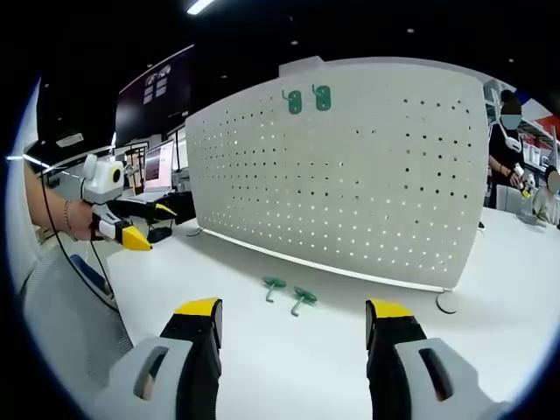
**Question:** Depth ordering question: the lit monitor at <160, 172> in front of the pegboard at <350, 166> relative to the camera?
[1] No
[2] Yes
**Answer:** [1]

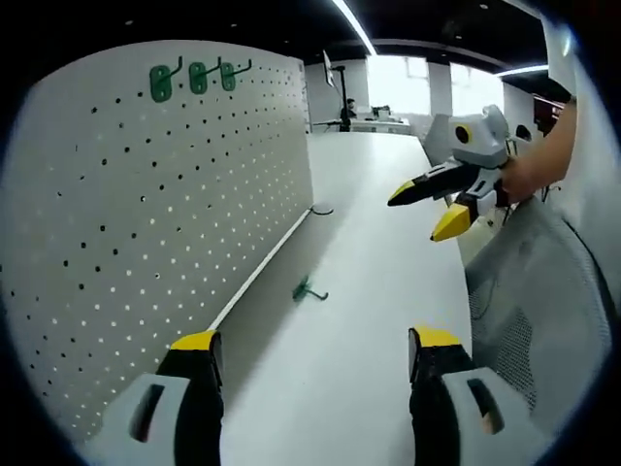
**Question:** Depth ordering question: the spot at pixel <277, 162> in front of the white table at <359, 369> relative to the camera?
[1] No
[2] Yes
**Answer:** [1]

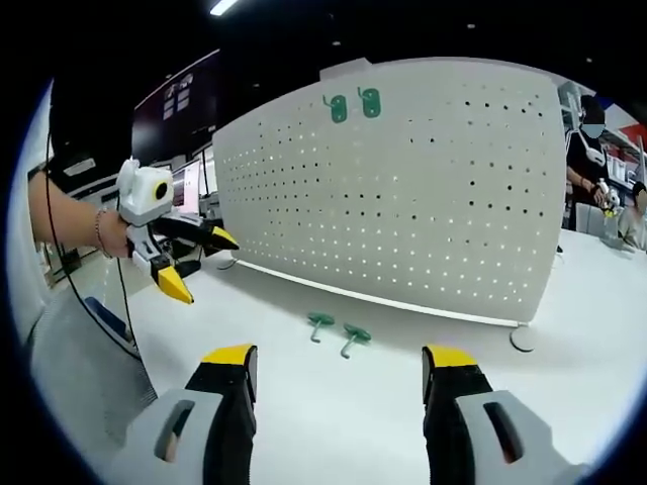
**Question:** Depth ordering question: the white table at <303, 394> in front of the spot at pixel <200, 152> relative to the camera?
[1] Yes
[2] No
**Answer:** [1]

